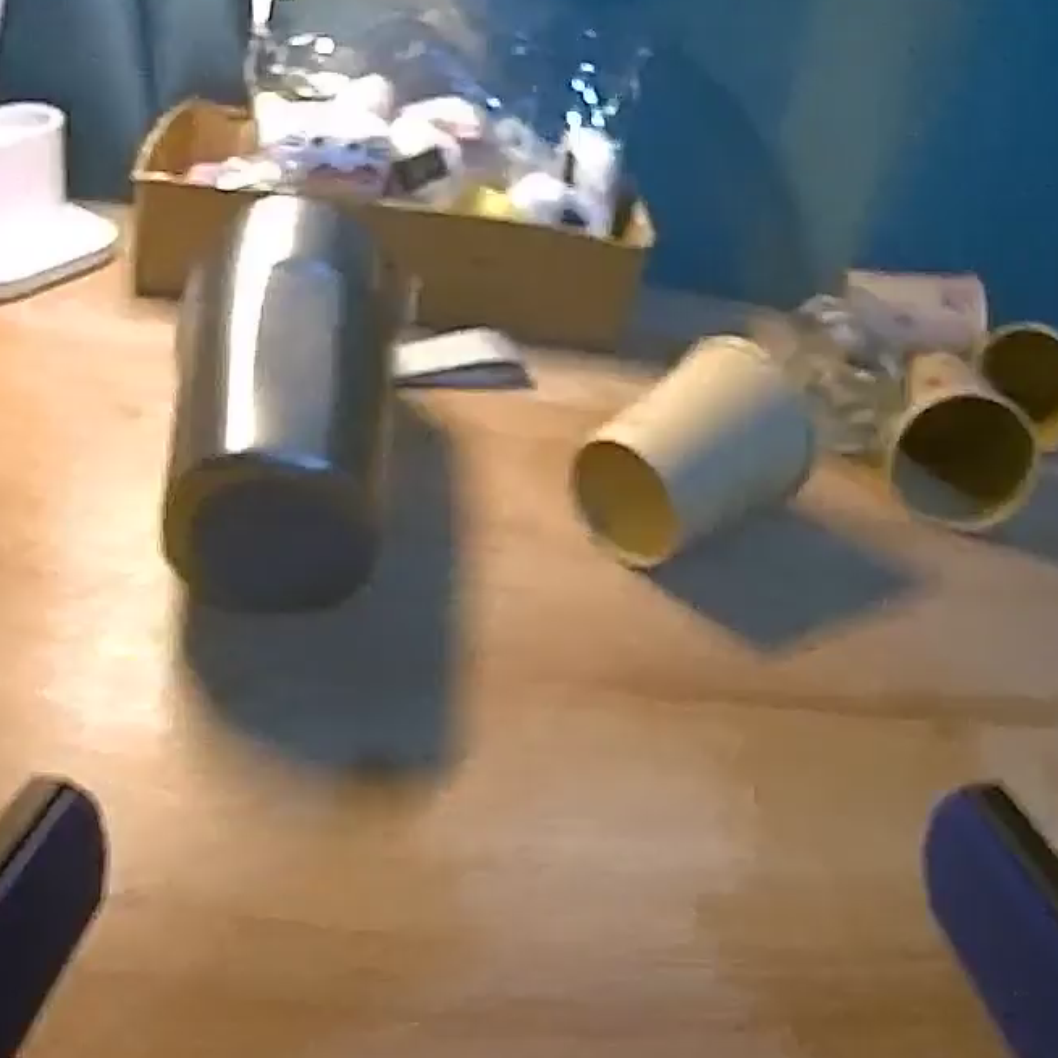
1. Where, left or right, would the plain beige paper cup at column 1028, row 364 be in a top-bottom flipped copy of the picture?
right
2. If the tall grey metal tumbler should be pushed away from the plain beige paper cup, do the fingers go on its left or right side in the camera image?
right
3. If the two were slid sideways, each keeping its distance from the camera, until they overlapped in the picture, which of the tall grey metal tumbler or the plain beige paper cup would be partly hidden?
the plain beige paper cup
